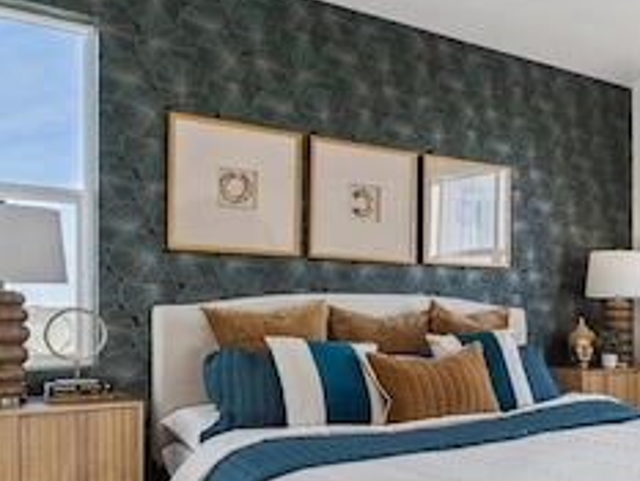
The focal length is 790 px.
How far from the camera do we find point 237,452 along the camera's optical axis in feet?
8.54

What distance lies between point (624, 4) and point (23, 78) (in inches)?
105

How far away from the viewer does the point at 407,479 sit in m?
2.12

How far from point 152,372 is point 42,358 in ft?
1.32

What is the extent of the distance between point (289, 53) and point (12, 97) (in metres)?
1.17

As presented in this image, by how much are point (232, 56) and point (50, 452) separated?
1.88 metres

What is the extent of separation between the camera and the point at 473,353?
328 cm

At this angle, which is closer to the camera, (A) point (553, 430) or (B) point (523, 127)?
(A) point (553, 430)

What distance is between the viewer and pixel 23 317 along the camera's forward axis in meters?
3.18

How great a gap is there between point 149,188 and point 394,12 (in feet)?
4.95

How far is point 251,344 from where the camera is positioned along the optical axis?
3.49 m

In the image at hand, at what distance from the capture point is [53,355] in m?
3.51

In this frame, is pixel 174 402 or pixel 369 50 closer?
pixel 174 402

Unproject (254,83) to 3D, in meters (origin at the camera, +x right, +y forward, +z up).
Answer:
(-0.26, 3.94, 0.71)

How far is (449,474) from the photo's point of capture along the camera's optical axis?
84.6 inches

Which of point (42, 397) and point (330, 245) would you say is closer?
point (42, 397)

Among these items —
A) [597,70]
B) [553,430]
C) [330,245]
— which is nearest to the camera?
[553,430]

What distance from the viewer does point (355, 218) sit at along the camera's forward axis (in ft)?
13.5

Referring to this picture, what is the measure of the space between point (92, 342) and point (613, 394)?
8.64ft

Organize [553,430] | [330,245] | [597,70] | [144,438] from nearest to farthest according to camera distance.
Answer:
[553,430]
[144,438]
[330,245]
[597,70]

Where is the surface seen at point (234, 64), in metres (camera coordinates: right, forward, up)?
(-0.34, 3.91, 0.79)

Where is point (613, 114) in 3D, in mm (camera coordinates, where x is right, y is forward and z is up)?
(1917, 4954, 837)

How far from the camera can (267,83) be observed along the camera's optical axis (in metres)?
3.98
